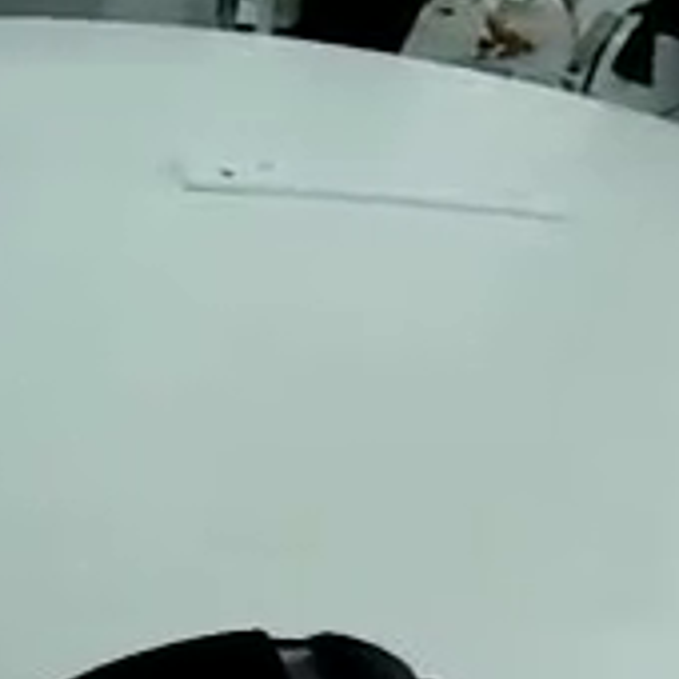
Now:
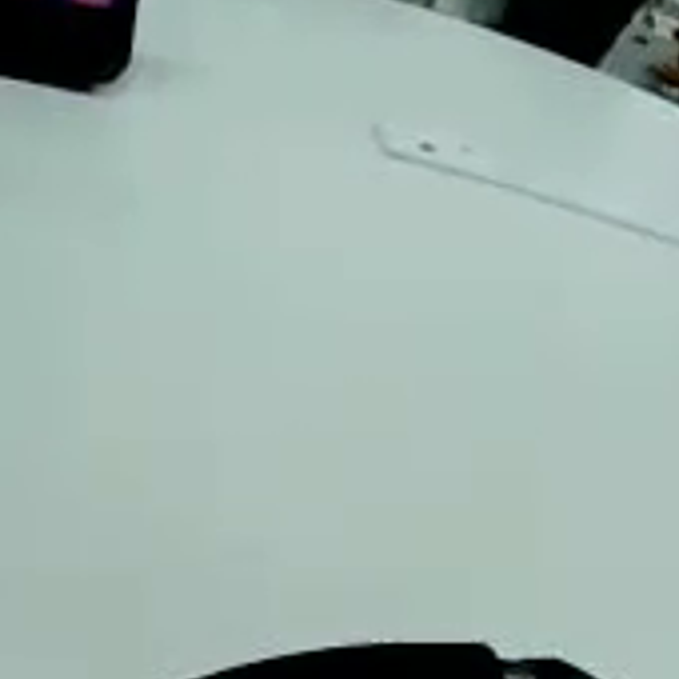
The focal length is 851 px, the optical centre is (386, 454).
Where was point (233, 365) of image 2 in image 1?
[71, 429]
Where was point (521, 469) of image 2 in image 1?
[360, 466]
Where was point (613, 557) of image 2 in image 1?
[462, 530]
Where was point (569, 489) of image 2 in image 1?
[410, 475]
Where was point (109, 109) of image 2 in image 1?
out of view
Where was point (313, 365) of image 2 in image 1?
[146, 412]
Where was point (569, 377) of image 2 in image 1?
[397, 367]
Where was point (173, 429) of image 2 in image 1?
[24, 502]
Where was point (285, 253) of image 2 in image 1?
[105, 309]
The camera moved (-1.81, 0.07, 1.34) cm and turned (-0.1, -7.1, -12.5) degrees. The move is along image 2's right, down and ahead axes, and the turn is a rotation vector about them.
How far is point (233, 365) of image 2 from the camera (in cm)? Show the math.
Match in image 1: (71, 429)
Lens distortion: too large to triangulate
Estimated depth ≈ 26.4 cm
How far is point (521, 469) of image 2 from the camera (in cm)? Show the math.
Match in image 1: (360, 466)
Lens distortion: small
Corrected for the turn = (360, 466) rotated by (0.1, 7.1, 12.5) degrees = (463, 470)
Shift in x = 463 - 521 = -58 px
Pixels from centre = 463 - 386 = 77 px
Depth = (focal length · move right - pixels from centre · move ahead) / shift = (851 · (-1.81) - 77 · 1.34) / (-58) = (-1540.31 - 103.18) / (-58) = -1643.49 / (-58) = 28.3 cm
